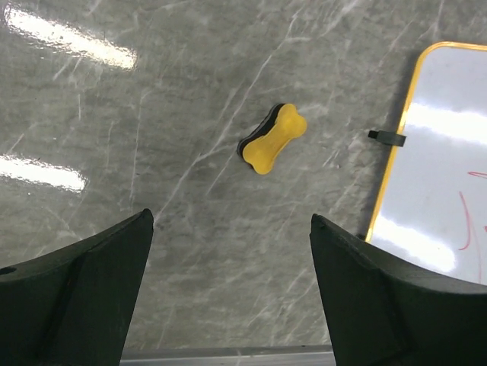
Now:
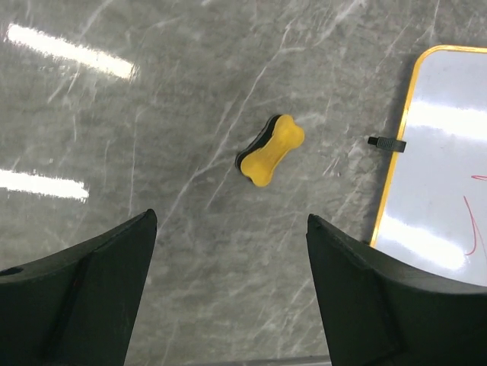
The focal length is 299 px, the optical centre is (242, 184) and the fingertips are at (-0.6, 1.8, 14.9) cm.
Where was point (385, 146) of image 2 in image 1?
[385, 140]
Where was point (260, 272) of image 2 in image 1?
[257, 260]
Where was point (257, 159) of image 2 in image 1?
[259, 147]
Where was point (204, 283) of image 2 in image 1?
[202, 268]
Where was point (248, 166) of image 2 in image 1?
[250, 154]
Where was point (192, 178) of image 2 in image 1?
[194, 163]
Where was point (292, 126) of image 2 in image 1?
[295, 116]
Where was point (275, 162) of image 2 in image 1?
[276, 150]
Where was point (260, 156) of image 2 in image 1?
[262, 144]
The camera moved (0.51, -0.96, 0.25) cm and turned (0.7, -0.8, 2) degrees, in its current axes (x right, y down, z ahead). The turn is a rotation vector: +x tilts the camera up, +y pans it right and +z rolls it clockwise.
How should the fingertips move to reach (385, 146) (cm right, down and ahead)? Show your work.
Same point in image 1: (385, 140)
Lens distortion: small
With the camera's turn undone = (385, 140) rotated by (-0.7, 0.8, -2) degrees = (388, 138)
Shift in y = 138 − 146 = -8 px, too small to triangulate
Depth by eye ≈ 34.2 cm
Right of the camera ≈ 16.5 cm
Down from the camera ≈ -4.4 cm
Offset = (right, down, depth) − fingertips = (16.5, -4.4, 34.2) − (-0.6, 1.8, 14.9) = (17.1, -6.2, 19.3) cm
Between the fingers? no
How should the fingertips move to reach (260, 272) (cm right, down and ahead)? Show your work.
Same point in image 1: (257, 260)
Lens distortion: small
With the camera's turn undone = (257, 260) rotated by (-0.7, 0.8, -2) degrees = (264, 263)
Shift in y = 263 − 272 = -9 px, too small to triangulate
Depth by eye ≈ 34.7 cm
Right of the camera = (x − centre x) × depth / focal length = (260 − 242) × 34.7 / 299 = 2.1 cm
Down from the camera = (y − centre y) × depth / focal length = (272 − 184) × 34.7 / 299 = 10.2 cm
Offset = (right, down, depth) − fingertips = (2.1, 10.2, 34.7) − (-0.6, 1.8, 14.9) = (2.7, 8.4, 19.8) cm
Between the fingers? no
